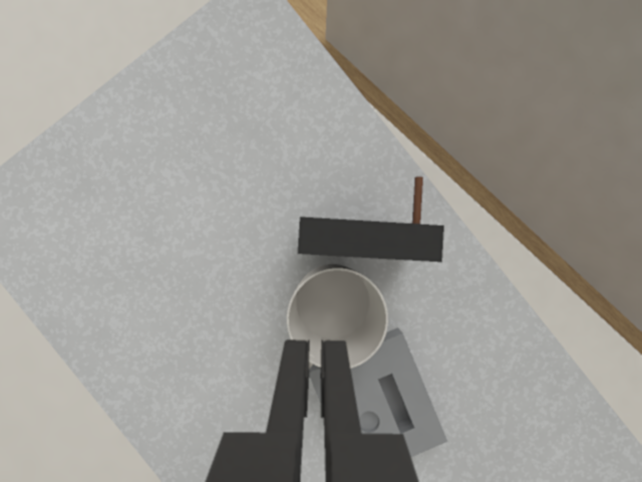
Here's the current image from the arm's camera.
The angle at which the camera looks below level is 89 degrees.
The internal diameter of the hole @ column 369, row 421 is 1.9 centimetres.
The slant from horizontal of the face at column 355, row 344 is 89 degrees.
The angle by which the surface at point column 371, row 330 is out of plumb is 1 degree.
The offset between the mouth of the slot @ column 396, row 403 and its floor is 1.7 centimetres.
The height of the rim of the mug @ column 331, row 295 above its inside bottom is 6.7 centimetres.
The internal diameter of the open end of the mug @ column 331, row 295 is 7.0 centimetres.
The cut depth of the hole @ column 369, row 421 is 0.5 centimetres.
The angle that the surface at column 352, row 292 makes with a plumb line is 90 degrees.
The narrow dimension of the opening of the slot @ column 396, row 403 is 1.4 centimetres.
